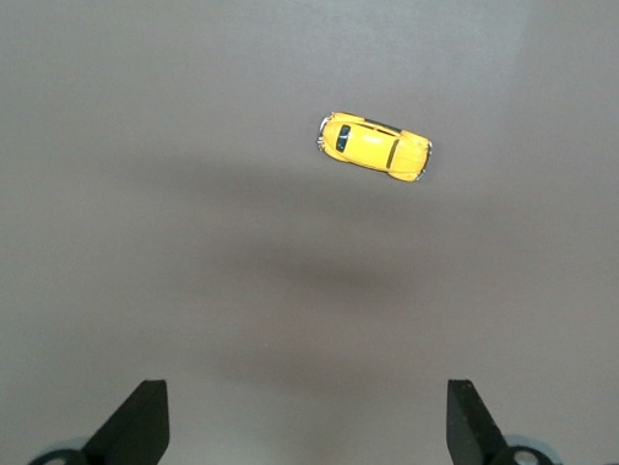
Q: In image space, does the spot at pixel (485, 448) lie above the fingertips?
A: no
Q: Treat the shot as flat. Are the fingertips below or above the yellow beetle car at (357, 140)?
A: below
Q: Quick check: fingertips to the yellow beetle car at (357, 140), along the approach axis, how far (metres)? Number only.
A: 0.296
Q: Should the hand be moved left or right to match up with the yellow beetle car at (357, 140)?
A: right
